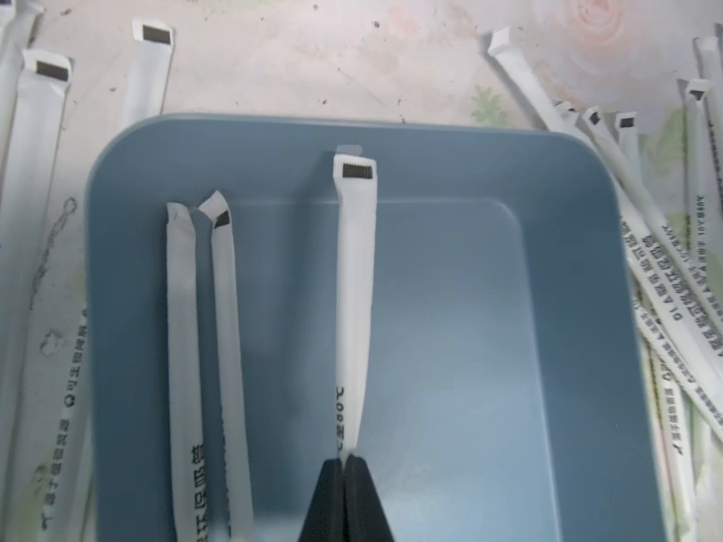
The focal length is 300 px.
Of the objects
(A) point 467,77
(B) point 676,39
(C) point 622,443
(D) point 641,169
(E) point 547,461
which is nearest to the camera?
(C) point 622,443

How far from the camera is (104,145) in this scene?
0.379 ft

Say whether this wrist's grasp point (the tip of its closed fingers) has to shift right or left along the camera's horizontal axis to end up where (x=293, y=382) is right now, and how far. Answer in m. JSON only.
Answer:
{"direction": "left", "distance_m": 0.022}

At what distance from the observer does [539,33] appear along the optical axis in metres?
0.190

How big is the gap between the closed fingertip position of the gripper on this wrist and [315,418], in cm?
3.2

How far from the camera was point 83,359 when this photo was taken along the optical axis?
102 mm

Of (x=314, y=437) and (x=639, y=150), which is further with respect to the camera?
(x=639, y=150)

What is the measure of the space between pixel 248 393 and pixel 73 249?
8.3 centimetres

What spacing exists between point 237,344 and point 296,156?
0.069m

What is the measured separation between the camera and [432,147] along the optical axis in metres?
0.116

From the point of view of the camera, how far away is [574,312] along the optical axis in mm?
141

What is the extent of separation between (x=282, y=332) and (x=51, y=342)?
0.081 metres

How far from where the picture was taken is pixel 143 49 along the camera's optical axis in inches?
4.93

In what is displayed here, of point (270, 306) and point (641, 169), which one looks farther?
point (641, 169)

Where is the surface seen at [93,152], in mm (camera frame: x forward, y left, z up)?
(114, 104, 43)

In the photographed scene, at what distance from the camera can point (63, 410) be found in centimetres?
9.8

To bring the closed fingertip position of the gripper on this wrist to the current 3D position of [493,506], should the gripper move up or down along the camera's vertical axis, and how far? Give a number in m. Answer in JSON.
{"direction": "down", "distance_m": 0.047}

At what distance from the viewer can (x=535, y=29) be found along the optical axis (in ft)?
0.621

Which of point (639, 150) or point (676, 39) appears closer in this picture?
point (639, 150)

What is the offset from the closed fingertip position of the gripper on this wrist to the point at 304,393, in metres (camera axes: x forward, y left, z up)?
(0.029, 0.018, 0.009)

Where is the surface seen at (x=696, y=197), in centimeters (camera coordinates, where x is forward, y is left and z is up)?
(20.7, -20.8, 4.2)

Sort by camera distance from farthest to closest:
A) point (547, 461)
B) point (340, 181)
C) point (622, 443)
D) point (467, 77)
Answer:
point (467, 77)
point (547, 461)
point (622, 443)
point (340, 181)

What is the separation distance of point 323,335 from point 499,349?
0.089 metres

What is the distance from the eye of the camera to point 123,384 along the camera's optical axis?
0.085m

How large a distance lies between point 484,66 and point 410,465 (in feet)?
0.635

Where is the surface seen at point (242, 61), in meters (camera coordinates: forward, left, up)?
(0.137, 0.053, 0.087)
